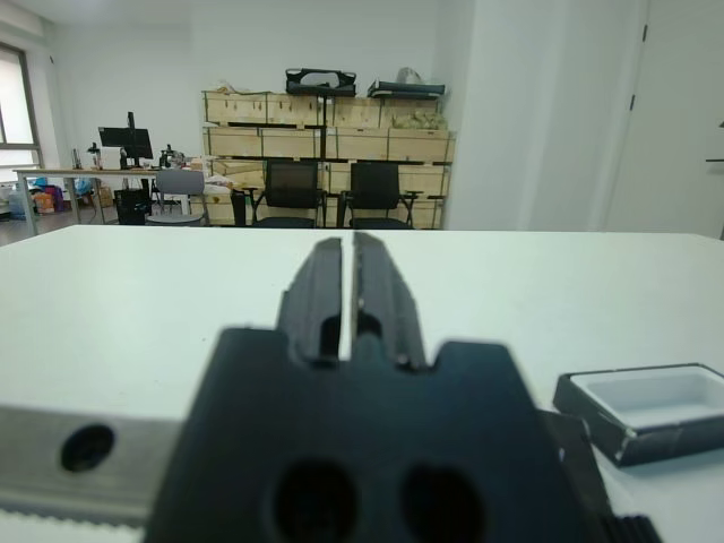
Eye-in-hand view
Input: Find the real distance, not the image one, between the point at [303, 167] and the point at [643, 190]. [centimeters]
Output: 247.5 cm.
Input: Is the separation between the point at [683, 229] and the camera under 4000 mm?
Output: Yes.
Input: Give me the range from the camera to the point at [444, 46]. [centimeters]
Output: 297.5 cm.
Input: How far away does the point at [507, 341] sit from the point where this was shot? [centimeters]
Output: 28.4 cm.
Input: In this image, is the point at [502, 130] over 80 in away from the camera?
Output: Yes.
